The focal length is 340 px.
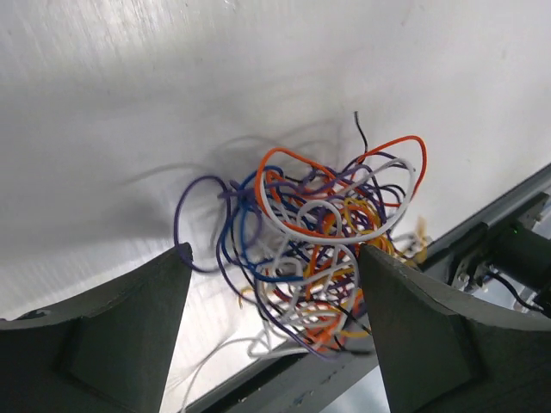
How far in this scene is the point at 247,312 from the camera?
21.2 centimetres

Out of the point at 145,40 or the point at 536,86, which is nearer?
the point at 145,40

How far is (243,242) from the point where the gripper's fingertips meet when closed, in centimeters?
3.1

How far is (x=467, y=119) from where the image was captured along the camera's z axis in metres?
0.249

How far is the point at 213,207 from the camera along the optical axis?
0.513 feet

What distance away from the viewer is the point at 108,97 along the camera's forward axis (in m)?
0.110

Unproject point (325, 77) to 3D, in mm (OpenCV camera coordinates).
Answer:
(22, -63, 156)

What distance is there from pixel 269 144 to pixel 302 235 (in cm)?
4.5

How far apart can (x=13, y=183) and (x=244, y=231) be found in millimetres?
97

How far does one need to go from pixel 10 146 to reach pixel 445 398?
13.6cm

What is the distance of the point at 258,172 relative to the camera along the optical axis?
14.7 centimetres

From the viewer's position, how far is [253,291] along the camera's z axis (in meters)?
0.204

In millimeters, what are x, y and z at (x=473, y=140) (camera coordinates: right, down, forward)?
(159, -58, 272)

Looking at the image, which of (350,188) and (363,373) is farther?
(363,373)

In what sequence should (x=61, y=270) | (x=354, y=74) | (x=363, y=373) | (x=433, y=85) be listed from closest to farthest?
(x=61, y=270) < (x=354, y=74) < (x=433, y=85) < (x=363, y=373)

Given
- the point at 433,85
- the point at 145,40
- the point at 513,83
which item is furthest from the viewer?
the point at 513,83

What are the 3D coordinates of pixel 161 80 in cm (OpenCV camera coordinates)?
(-4.0, -4.6, 11.7)

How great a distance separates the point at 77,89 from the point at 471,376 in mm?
128

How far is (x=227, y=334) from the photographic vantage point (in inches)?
8.32

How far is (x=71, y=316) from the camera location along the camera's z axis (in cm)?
7.2

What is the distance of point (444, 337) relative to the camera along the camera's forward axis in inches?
2.91

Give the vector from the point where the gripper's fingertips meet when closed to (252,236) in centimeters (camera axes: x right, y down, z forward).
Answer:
(-1.2, -0.4, 2.8)

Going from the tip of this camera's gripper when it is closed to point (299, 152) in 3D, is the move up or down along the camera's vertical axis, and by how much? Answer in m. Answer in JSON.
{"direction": "up", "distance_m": 0.047}

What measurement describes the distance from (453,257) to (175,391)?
1.025 feet

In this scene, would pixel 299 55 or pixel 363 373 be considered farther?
pixel 363 373

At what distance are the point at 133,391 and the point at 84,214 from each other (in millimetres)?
67

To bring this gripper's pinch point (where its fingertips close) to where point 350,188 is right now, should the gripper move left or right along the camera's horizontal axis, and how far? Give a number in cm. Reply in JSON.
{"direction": "right", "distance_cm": 3.9}
